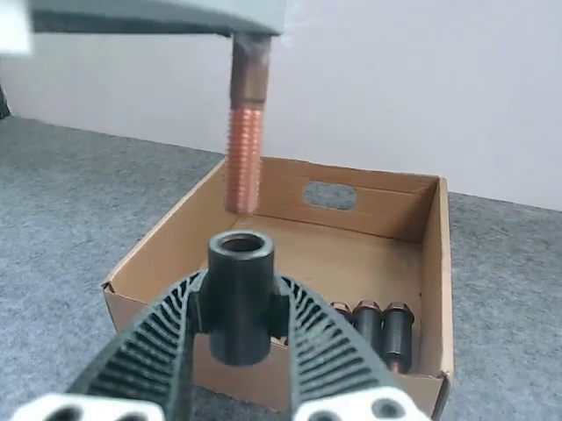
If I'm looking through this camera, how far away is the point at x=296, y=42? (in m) 0.427m.
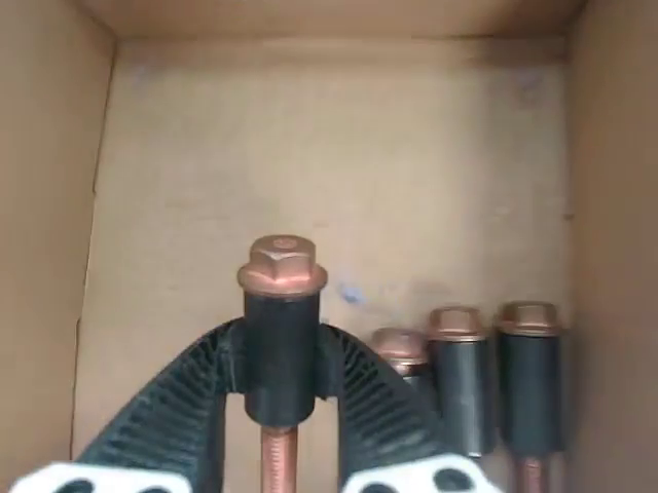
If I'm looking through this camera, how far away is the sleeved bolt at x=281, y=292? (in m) 0.106m.
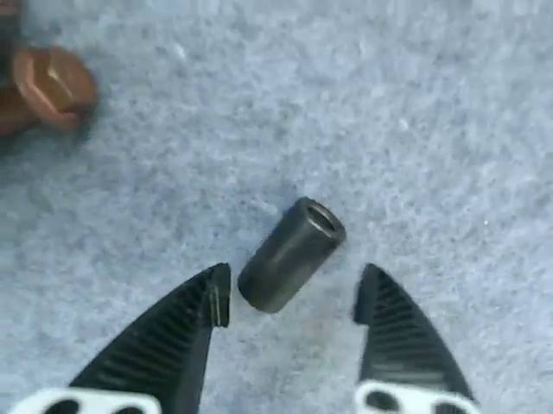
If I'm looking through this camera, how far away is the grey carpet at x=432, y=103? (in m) 0.105m.
